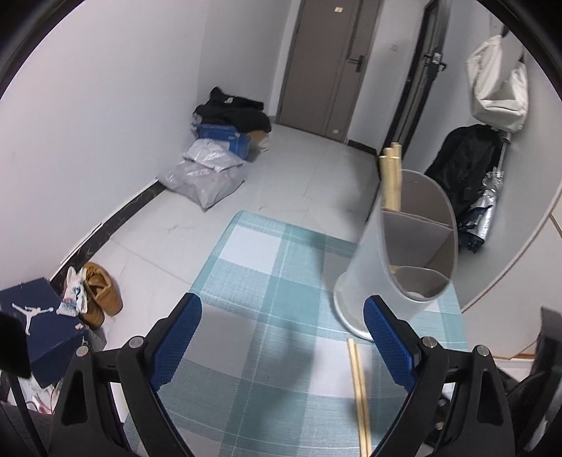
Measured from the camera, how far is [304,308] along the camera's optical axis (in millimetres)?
260

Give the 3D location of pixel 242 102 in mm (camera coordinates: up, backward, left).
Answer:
(842, -1122, 231)

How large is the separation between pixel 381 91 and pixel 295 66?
3.194ft

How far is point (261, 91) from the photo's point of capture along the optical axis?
70.84 inches

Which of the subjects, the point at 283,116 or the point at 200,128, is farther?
the point at 283,116

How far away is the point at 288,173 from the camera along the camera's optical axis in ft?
4.683

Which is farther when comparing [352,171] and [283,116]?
[283,116]

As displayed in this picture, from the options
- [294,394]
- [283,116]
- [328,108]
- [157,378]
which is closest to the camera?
[157,378]

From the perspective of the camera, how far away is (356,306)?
22.2 centimetres

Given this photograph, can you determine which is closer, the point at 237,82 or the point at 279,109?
the point at 237,82

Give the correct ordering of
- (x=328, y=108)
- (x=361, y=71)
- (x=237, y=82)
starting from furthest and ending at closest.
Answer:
(x=328, y=108) > (x=361, y=71) > (x=237, y=82)

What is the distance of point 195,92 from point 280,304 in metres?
1.235

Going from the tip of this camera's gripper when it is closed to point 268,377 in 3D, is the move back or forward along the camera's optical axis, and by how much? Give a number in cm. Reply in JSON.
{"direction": "forward", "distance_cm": 5.9}

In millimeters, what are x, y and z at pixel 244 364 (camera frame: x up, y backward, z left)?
(-127, -195, 37)

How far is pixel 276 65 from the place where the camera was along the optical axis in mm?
1797

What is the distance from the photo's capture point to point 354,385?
191mm

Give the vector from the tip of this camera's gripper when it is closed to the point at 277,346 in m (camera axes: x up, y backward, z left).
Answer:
(-0.082, -0.086, 0.003)

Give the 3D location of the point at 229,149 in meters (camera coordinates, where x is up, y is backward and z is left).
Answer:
(0.539, -1.186, 0.306)

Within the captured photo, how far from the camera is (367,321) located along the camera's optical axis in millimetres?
103

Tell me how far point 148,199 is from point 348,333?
3.575 ft

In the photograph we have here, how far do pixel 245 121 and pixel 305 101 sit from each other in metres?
1.423

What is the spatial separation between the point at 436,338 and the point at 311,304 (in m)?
0.214

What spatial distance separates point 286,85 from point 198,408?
2.661 metres

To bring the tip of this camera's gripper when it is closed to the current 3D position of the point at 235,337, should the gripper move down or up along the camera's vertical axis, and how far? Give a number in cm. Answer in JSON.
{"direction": "down", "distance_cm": 7.1}

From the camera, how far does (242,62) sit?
1.226 meters

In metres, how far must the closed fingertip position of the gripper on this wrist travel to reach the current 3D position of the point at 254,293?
0.138

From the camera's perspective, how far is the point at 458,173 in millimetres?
367
